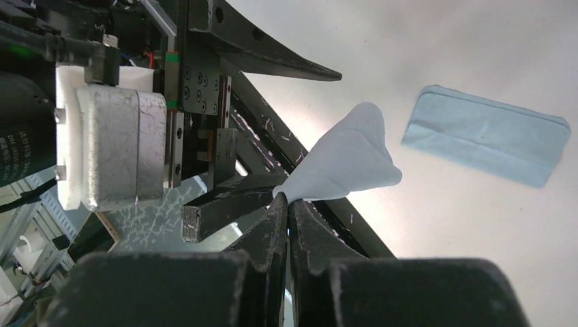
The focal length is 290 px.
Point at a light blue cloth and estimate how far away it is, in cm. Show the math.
Location: (504, 139)
Endpoints: (476, 168), (497, 102)
Span in pixels = √((497 − 476)² + (168 − 102)²) = 69 px
Actual span ≈ 6.7 cm
Depth = focal length × actual span ÷ span in pixels = 290 × 6.7 ÷ 69 = 28.2 cm
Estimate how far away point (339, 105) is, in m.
0.344
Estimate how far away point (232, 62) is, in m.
0.193
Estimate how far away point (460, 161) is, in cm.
30.4
